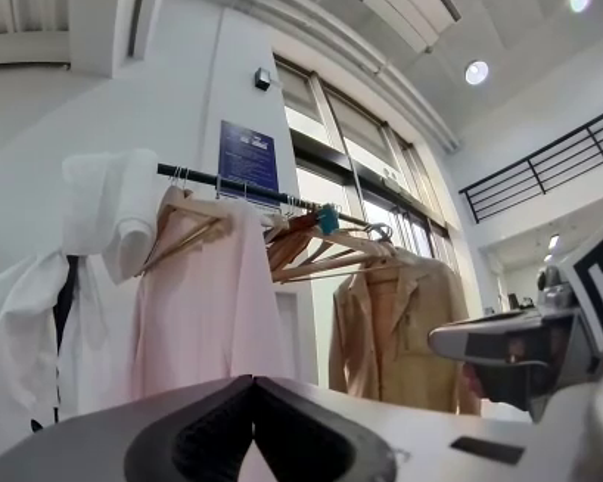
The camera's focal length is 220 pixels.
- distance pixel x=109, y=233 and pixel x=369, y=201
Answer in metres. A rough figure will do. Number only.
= 2.2
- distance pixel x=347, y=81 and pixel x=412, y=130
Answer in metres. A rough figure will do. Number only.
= 1.4
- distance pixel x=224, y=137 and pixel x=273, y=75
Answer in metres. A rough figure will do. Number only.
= 1.0
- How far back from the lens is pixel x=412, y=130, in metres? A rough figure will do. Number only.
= 3.6
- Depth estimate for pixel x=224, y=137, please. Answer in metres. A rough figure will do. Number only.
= 1.0
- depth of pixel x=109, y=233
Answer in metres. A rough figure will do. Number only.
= 0.3
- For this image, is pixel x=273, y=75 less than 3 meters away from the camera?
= Yes.
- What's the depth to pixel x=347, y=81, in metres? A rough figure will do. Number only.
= 3.1
